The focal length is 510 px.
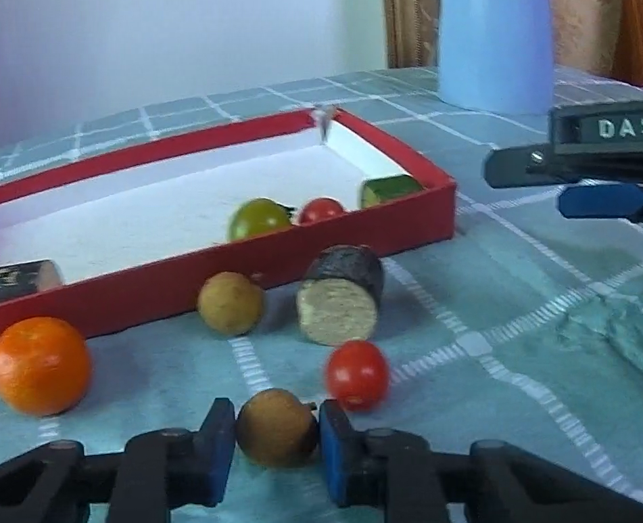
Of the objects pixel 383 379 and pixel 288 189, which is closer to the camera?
pixel 383 379

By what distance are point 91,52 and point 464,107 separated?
35.06 inches

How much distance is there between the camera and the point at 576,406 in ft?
0.537

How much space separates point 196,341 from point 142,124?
1.418ft

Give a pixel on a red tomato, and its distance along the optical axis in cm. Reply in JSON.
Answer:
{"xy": [356, 374], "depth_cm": 16.9}

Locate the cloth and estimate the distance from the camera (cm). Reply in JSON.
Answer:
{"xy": [497, 300], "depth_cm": 23.1}

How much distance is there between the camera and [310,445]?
139 mm

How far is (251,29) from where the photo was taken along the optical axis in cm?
106.1

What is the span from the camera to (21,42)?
967 mm

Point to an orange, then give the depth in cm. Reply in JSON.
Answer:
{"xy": [42, 364], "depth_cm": 16.8}

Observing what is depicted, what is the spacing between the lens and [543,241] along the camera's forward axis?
0.912ft

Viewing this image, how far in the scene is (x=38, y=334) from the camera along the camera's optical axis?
0.576 ft

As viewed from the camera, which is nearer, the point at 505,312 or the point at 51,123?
the point at 505,312

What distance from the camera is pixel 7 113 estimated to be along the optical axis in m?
1.040

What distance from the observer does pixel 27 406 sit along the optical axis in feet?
0.549

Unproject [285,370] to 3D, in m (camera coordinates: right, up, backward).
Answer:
(-0.014, -0.044, -0.200)

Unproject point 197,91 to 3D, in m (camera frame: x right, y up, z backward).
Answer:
(-0.285, 0.402, -1.112)

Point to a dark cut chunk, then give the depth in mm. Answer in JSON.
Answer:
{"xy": [339, 303], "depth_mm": 204}

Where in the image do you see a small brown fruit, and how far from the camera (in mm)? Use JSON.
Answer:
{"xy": [275, 426], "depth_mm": 135}

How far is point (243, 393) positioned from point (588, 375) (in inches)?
5.42

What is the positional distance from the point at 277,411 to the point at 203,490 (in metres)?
0.049

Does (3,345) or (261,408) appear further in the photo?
(3,345)

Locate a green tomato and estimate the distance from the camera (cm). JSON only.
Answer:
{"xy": [257, 218], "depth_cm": 25.8}
